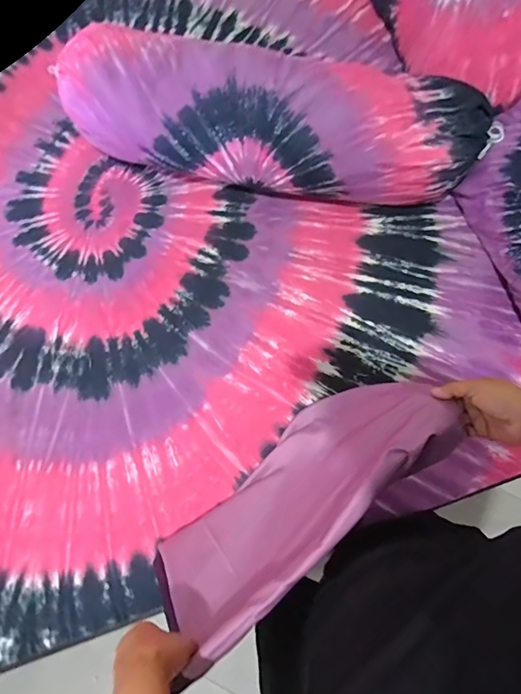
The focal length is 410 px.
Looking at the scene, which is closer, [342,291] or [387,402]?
[387,402]

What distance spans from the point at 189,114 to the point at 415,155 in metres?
0.433

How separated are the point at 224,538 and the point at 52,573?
31.4 centimetres

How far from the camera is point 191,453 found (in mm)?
743

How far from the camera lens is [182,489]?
724mm

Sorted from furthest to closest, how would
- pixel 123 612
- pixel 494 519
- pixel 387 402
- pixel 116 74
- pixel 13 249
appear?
pixel 494 519 > pixel 13 249 > pixel 116 74 > pixel 123 612 > pixel 387 402

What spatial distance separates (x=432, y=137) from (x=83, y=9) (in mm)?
948

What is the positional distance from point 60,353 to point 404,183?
0.756 metres

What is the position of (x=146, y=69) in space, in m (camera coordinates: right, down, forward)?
(-0.214, -0.523, 0.766)

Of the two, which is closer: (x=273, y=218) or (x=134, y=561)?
(x=134, y=561)

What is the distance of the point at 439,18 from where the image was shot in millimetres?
880

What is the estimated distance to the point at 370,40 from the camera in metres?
1.087

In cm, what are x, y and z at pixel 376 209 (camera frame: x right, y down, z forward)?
(26.2, -31.1, 91.8)

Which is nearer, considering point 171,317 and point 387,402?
point 387,402

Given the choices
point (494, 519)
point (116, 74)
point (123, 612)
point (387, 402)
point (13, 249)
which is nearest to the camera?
point (387, 402)

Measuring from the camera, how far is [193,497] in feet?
2.360

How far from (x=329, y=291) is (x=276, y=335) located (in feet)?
0.487

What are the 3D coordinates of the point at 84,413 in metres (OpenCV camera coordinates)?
(-0.330, 0.126, 0.763)

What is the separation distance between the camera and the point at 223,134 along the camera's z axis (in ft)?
2.567

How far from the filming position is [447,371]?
79.9 centimetres

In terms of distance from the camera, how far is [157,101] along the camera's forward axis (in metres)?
0.770

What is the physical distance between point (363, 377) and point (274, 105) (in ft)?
1.760

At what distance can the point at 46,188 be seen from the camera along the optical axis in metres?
0.908
